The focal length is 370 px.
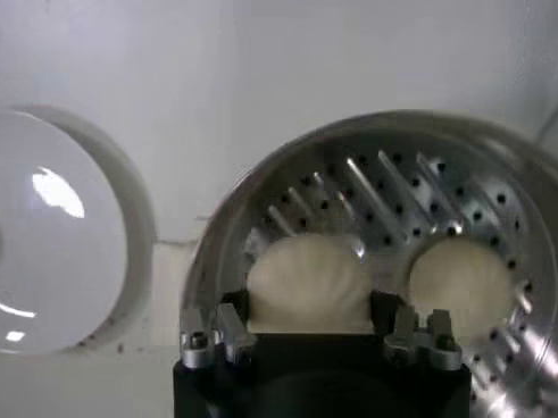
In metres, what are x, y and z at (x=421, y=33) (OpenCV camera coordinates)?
(0.159, -0.196, 0.409)

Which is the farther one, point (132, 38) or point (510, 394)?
point (132, 38)

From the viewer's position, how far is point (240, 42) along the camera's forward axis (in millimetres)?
432

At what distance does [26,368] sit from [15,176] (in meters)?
0.275

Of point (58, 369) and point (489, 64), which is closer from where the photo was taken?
point (489, 64)

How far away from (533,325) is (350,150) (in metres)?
0.210

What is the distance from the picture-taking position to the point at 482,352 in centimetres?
30.9

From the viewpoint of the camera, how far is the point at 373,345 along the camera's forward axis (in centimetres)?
15.7

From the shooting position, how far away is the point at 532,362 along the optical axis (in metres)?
0.299

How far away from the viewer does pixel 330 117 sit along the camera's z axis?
0.434 m

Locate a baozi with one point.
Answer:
[308, 284]

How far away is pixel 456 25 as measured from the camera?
0.403 meters

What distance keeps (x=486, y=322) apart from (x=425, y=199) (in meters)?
0.101

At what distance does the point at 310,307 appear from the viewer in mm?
202

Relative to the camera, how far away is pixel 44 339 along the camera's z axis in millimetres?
518

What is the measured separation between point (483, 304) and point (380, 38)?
30.5 cm

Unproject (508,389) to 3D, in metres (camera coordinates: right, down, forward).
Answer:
(0.196, 0.153, 0.307)

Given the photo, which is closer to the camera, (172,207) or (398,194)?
(398,194)
